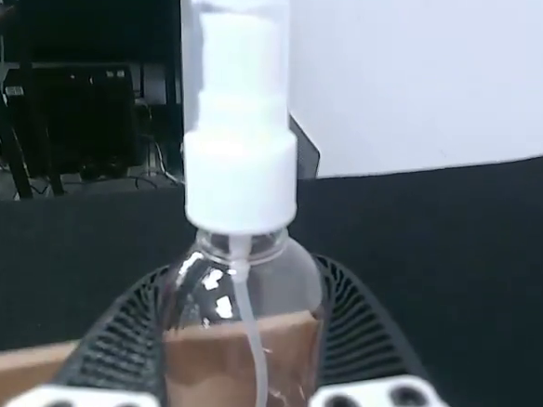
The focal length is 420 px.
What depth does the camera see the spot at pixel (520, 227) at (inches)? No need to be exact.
Roughly 11 in.
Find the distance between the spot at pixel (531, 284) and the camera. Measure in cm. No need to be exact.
About 23 cm.
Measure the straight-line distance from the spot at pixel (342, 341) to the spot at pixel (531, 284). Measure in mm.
That's roughly 191 mm.
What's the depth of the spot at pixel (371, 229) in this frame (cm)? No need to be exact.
Roughly 26 cm from the viewpoint.
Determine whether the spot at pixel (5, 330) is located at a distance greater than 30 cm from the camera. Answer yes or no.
no
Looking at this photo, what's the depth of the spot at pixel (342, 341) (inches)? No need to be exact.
Depth: 4 in.
